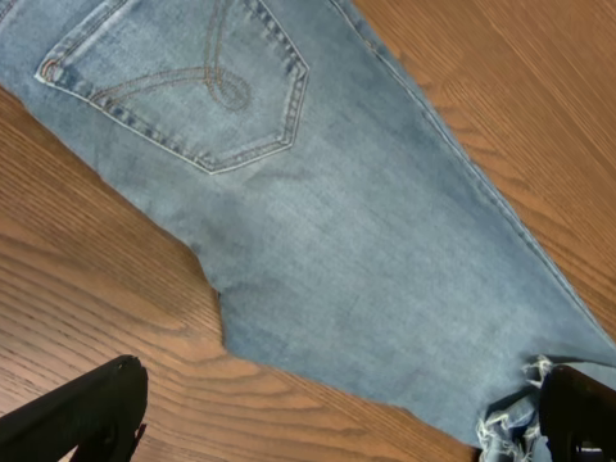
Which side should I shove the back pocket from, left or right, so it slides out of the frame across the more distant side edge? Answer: left
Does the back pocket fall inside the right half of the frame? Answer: no
